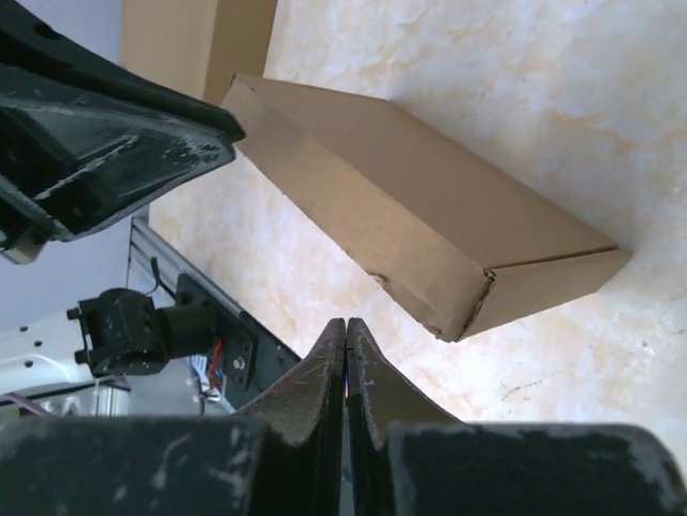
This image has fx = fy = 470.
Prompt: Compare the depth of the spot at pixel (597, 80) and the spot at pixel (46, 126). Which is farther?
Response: The spot at pixel (597, 80).

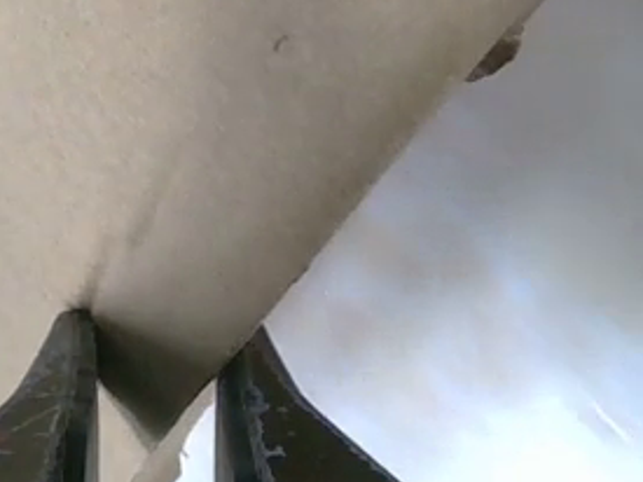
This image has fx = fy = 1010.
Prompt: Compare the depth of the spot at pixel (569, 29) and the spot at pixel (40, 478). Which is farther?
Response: The spot at pixel (569, 29).

